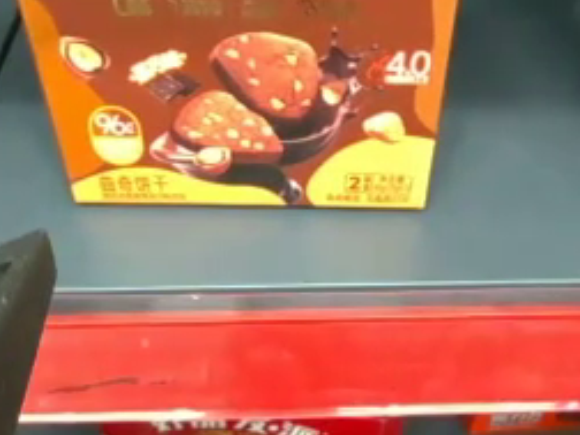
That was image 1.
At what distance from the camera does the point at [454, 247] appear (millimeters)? 274
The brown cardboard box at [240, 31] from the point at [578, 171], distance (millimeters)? 153
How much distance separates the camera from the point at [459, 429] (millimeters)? 643
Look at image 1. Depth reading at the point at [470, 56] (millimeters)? 368
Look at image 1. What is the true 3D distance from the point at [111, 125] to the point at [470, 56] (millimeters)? 187
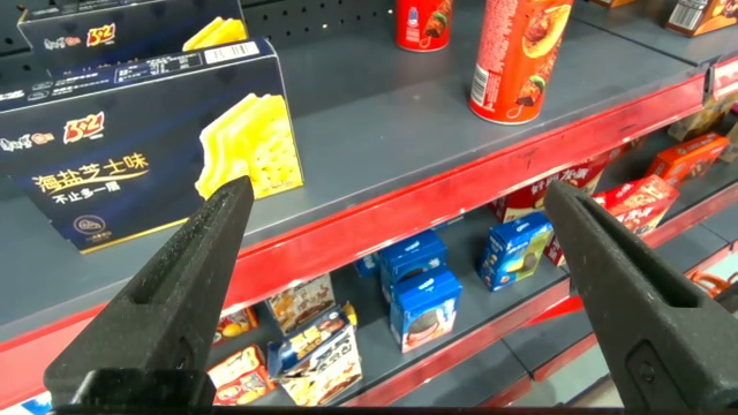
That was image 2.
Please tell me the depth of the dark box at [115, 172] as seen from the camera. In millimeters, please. 221
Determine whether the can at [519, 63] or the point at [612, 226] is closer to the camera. point at [612, 226]
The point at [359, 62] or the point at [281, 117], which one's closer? point at [281, 117]
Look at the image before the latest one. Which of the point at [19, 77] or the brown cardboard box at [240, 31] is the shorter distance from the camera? brown cardboard box at [240, 31]
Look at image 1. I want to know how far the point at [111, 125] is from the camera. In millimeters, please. 264
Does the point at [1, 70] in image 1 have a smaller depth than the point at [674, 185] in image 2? Yes
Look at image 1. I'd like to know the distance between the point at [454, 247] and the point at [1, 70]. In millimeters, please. 233
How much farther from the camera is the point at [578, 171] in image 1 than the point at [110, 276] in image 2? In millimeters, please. 68
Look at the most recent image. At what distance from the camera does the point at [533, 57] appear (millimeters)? 302
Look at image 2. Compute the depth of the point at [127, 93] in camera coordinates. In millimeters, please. 196
